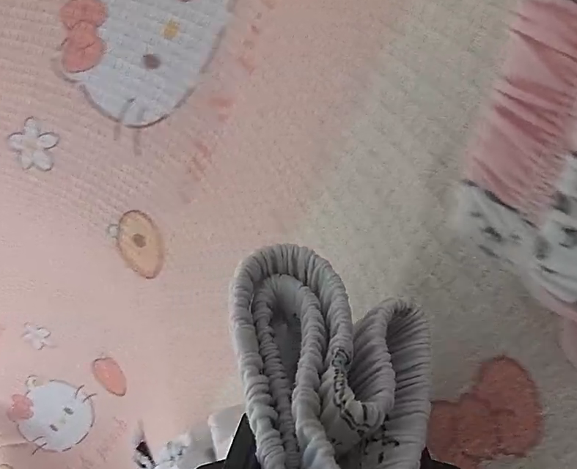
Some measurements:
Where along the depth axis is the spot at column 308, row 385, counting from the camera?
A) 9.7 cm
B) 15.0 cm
A

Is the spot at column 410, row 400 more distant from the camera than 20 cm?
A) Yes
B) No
B

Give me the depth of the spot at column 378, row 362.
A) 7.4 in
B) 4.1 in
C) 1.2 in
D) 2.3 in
B

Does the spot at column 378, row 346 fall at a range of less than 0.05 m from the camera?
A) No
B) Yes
A

